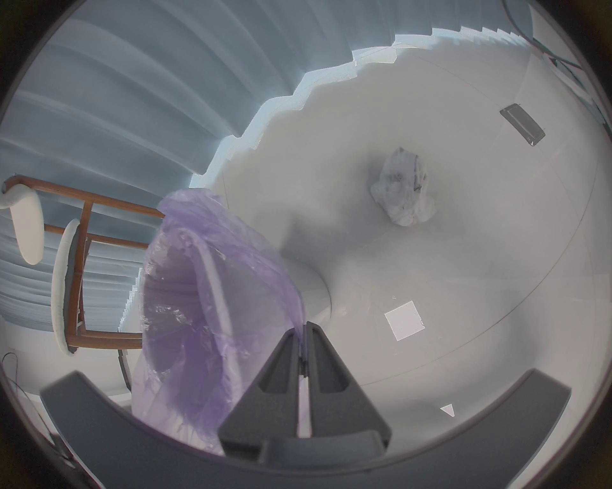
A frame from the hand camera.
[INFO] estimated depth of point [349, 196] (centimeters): 31.1
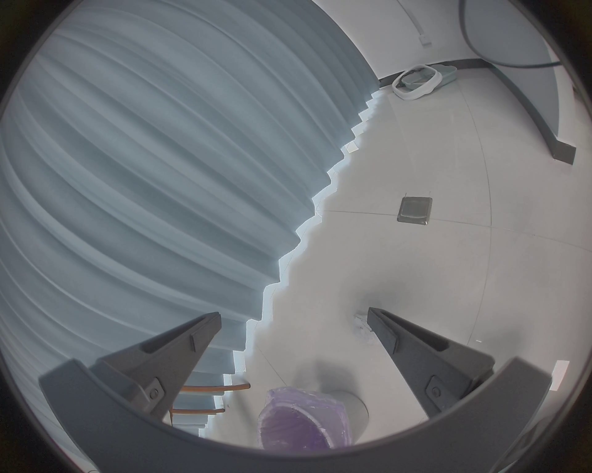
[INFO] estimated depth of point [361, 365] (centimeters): 38.5
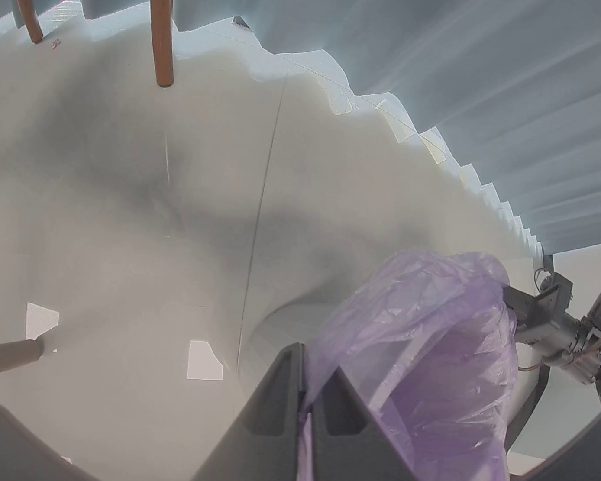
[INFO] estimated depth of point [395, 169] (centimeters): 48.5
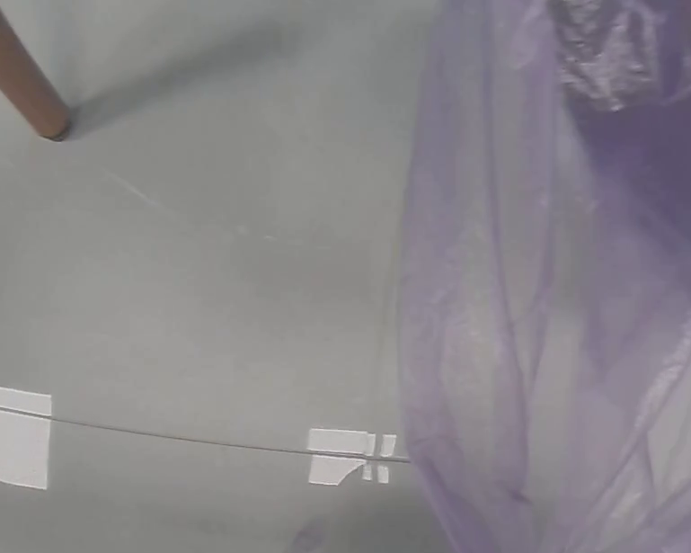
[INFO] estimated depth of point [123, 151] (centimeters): 34.9
